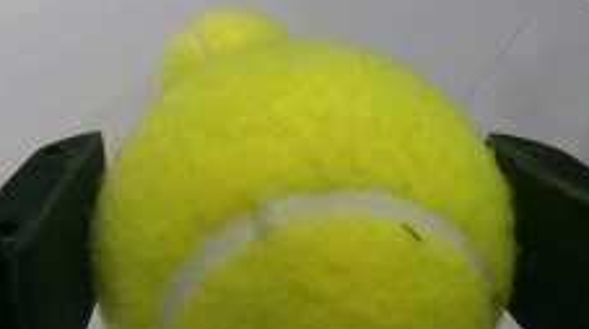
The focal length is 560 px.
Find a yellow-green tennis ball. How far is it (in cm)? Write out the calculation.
Position in the image: (227, 29)
Edges: (162, 59), (264, 16)
Size in pixels = √((264 − 162)² + (59 − 16)²) = 111 px
Real size ≈ 4.6 cm
Depth = focal length × real size / size in pixels = 560 × 4.6 / 111 = 23.2 cm
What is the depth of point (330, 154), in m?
0.075
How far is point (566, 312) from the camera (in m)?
0.086
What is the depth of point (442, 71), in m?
0.328
